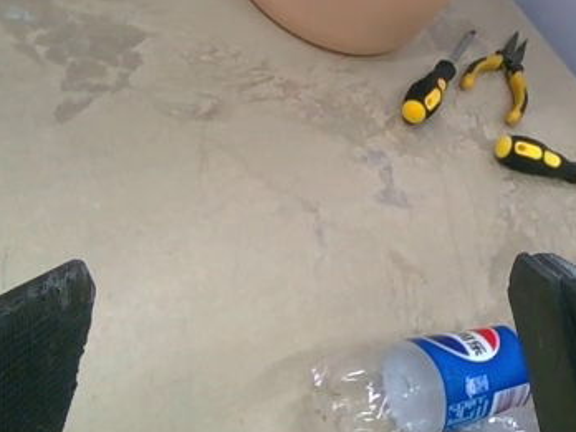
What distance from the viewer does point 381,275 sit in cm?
51.2

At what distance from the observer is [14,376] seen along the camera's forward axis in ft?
0.375

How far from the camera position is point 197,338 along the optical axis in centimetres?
43.2

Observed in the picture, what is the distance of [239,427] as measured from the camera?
1.354 ft

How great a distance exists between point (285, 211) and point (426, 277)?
116mm

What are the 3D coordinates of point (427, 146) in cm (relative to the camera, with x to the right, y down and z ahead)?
(12.2, -6.1, 61.1)

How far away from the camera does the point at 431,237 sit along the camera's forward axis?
21.71 inches

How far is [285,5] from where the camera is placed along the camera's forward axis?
0.592 metres

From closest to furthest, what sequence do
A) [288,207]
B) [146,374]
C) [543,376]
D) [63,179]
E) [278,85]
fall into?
[543,376], [146,374], [63,179], [288,207], [278,85]

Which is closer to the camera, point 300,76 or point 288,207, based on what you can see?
point 288,207

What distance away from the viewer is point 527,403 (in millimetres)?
447

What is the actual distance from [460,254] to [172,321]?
9.42 inches

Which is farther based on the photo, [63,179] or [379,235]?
[379,235]

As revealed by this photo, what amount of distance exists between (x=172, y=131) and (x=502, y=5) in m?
0.486

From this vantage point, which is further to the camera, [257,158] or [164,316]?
[257,158]

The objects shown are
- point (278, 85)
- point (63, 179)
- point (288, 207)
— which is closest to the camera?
point (63, 179)

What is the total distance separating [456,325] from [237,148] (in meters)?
0.203

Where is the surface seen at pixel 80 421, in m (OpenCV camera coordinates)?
(-0.104, 0.103, 0.383)

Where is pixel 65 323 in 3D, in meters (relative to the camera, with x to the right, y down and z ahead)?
(-0.040, 0.019, 0.136)

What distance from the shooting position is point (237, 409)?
1.372 ft

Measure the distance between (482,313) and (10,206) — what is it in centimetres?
33.0

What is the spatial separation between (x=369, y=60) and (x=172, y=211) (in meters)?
0.266

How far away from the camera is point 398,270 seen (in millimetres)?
520
